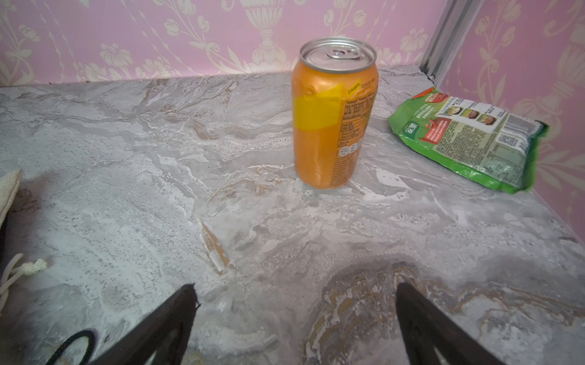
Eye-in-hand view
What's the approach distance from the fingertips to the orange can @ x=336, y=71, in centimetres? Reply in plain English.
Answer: In the gripper's forward direction, the gap from the tips to the orange can @ x=336, y=71 measures 8.1 cm.
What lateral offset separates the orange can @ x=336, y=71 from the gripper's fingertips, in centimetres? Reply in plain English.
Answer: The lateral move that lines the hand up with the orange can @ x=336, y=71 is 2.6 cm to the right.
